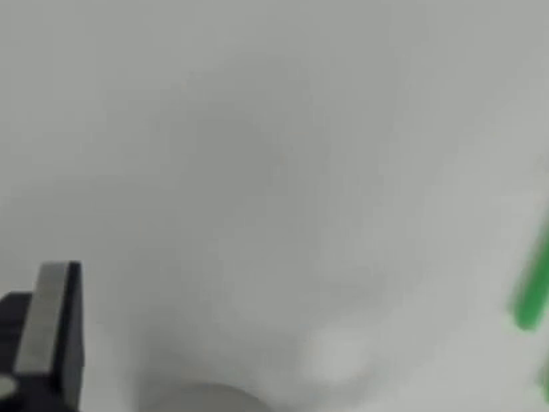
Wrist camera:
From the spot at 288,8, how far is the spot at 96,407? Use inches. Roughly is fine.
Best guess: 7 in.
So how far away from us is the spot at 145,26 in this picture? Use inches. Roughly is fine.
Approximately 12 in.
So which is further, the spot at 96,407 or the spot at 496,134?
That's the spot at 96,407.
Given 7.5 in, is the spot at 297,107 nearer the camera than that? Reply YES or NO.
NO
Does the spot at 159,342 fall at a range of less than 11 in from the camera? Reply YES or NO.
NO
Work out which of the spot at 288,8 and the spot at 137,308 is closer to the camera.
The spot at 288,8 is in front.
